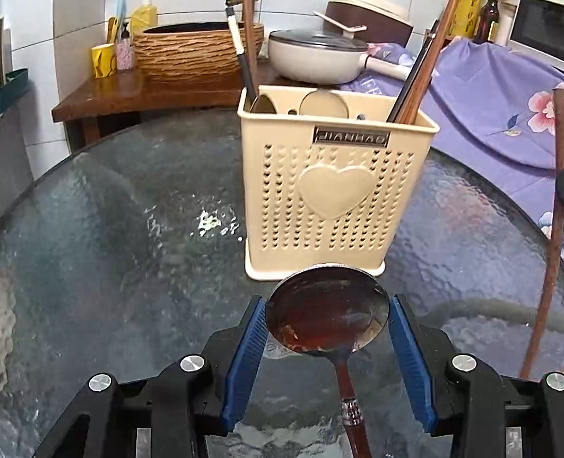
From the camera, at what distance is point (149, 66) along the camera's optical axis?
0.729m

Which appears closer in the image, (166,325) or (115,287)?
(166,325)

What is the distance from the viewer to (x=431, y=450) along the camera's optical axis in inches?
6.91

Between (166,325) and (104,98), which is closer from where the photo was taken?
(166,325)

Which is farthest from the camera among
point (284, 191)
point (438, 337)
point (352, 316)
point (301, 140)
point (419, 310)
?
point (419, 310)

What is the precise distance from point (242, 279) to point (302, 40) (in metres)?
0.688

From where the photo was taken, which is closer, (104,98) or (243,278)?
(243,278)

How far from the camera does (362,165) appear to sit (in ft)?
0.731

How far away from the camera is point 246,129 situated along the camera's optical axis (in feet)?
0.662

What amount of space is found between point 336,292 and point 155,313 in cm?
20.2

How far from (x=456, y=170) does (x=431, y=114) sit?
1.091ft

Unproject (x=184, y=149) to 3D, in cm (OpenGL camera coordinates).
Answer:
(-15.7, 12.3, -49.1)

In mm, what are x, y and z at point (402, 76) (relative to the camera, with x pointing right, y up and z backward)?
(299, 392, -729)

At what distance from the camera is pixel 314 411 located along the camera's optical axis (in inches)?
8.11

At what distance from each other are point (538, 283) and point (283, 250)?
0.307 meters

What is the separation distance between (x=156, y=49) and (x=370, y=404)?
2.729 feet

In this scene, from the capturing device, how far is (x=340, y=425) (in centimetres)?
19.6

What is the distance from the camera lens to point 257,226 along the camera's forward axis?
0.851 feet

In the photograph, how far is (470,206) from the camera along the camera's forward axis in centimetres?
41.6

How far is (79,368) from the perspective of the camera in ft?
0.696

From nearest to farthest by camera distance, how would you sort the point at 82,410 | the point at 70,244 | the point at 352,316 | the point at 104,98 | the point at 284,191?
the point at 82,410 → the point at 352,316 → the point at 284,191 → the point at 70,244 → the point at 104,98

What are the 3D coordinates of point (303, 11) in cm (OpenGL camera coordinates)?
(5.1, 80.0, -101.3)

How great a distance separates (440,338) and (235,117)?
0.591m
